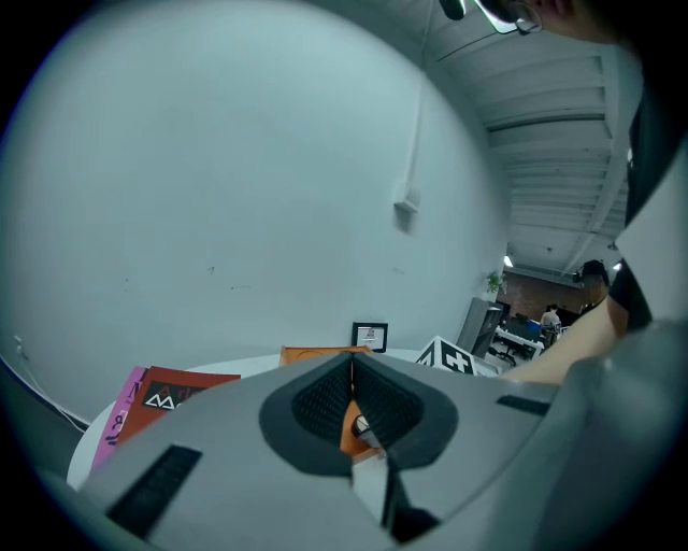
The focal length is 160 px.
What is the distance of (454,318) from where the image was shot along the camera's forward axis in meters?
0.967

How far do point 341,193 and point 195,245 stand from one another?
1.327ft

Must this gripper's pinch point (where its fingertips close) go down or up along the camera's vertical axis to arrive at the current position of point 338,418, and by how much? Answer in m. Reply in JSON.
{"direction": "down", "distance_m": 0.032}

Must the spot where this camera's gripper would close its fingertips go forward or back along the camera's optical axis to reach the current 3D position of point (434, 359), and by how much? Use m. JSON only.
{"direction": "forward", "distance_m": 0.047}

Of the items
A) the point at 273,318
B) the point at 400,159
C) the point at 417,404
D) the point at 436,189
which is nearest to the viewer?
the point at 417,404

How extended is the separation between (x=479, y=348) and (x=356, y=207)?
5.980 ft

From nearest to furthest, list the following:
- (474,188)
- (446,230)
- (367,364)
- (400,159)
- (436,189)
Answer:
(367,364), (400,159), (436,189), (446,230), (474,188)

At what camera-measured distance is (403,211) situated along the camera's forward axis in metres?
0.564

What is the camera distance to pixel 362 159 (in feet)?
1.463

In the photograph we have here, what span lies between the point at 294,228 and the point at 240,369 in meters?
0.382

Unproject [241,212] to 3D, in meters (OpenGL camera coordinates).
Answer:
(-0.248, 0.147, -0.333)

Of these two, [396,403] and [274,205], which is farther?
[274,205]

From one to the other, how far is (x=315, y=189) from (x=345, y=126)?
24.0cm

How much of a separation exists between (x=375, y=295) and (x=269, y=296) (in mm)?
355

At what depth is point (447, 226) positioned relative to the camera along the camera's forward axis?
0.724m

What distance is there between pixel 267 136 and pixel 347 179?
0.820 feet

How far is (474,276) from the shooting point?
101.8 cm

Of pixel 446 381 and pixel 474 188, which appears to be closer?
pixel 446 381

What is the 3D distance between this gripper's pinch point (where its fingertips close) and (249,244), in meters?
0.369

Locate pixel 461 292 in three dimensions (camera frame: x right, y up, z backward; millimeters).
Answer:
(770, -118, -945)

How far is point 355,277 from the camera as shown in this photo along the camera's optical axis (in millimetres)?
519

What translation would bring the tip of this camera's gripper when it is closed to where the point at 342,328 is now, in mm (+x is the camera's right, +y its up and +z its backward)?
(-20, -132, -426)

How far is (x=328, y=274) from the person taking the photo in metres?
0.474

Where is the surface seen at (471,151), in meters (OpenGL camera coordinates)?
(0.840, 0.828, -0.767)

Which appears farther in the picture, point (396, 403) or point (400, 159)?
point (400, 159)

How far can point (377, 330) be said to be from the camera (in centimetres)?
58.9

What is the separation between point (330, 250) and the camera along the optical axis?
18.17 inches
